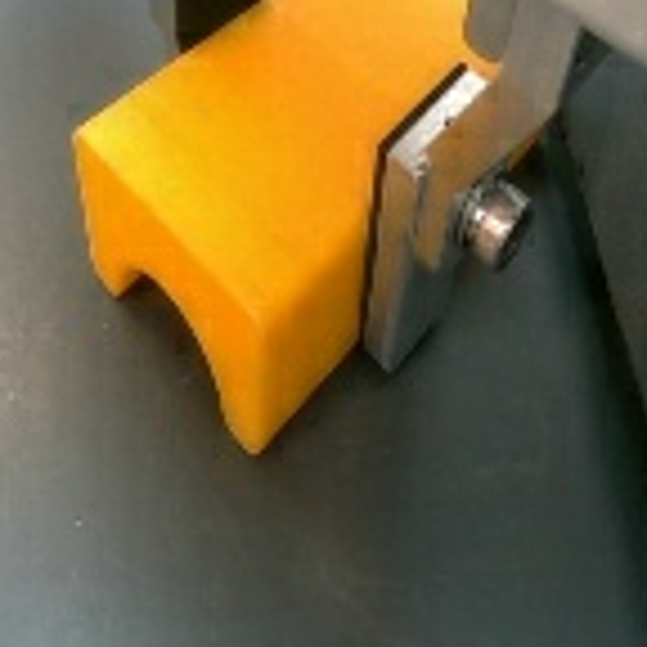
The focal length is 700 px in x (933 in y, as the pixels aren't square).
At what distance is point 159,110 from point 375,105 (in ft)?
0.14

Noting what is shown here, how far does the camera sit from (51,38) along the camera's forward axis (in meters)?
0.18

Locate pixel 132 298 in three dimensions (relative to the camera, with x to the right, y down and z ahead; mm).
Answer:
(-39, -4, 140)

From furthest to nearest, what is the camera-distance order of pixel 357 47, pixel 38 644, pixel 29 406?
pixel 357 47 → pixel 29 406 → pixel 38 644

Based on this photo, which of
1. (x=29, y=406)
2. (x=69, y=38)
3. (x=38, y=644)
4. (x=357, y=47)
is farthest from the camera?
(x=69, y=38)

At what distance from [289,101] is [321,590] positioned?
2.72 inches

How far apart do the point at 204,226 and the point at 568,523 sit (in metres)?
0.07

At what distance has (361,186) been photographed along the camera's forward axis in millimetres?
126

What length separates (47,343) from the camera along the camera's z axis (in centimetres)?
13.3

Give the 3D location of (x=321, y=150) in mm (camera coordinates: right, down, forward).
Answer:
(-1, -24, 130)

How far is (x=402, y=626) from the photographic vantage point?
11.4 cm

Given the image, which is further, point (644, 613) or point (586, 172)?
point (586, 172)

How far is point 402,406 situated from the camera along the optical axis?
13.5 cm

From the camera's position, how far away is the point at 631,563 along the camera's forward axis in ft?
0.41

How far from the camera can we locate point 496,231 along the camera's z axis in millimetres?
114

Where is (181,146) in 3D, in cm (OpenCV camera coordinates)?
(-2.6, -2.4, 12.8)

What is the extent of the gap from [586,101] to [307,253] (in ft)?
0.28

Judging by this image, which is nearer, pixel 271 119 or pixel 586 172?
pixel 271 119

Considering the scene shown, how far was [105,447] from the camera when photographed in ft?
0.41

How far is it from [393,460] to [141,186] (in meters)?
0.06

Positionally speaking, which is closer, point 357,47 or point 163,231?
point 163,231

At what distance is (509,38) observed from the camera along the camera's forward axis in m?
0.11

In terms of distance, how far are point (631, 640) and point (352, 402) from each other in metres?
0.06
